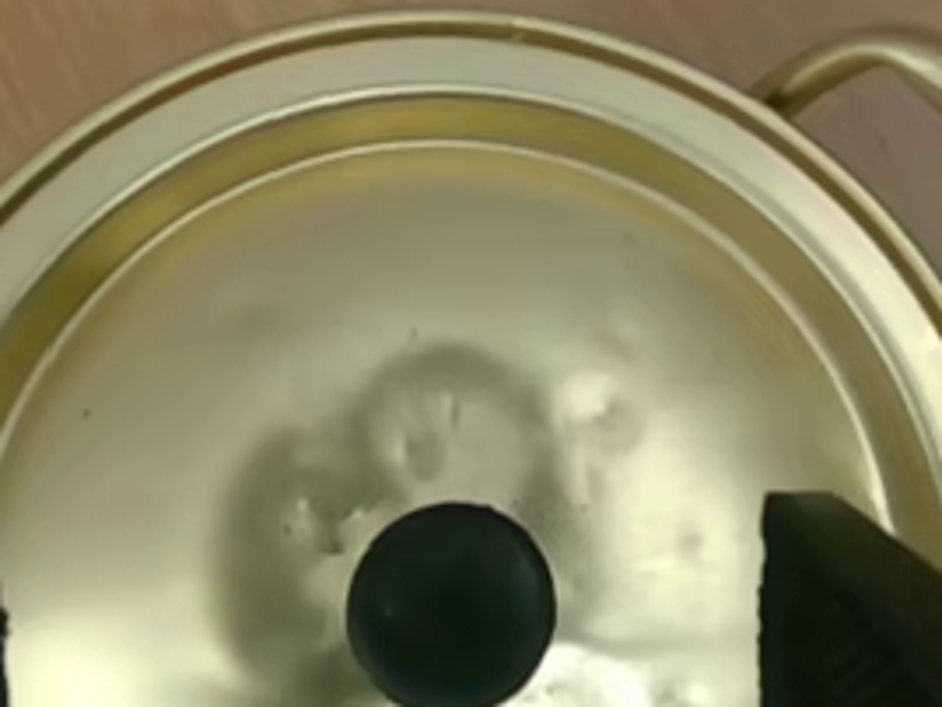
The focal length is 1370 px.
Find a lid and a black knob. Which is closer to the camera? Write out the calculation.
Lid: pixel (376, 376), depth ≈ 19.2 cm
Black knob: pixel (453, 610), depth ≈ 16.0 cm
Depths: 16.0 < 19.2
Closer to the camera: black knob
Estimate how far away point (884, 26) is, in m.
0.294
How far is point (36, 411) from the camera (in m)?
0.189
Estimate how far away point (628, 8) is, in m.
0.290
